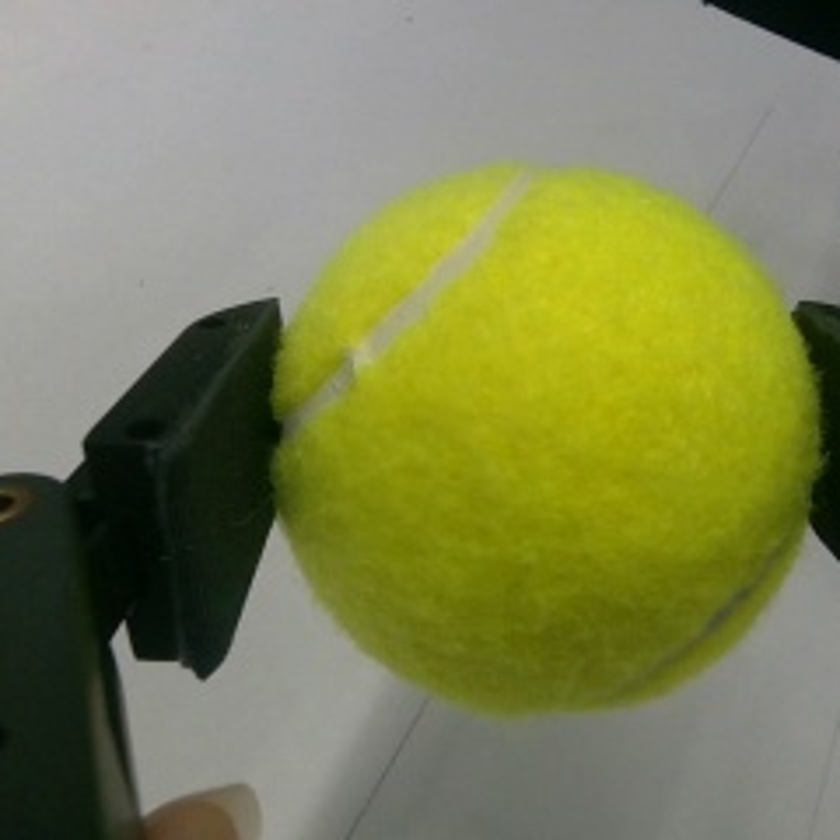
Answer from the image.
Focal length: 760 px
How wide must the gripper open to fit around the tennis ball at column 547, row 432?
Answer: 6.5 centimeters
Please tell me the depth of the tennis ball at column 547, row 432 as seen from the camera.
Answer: 7.9 centimeters
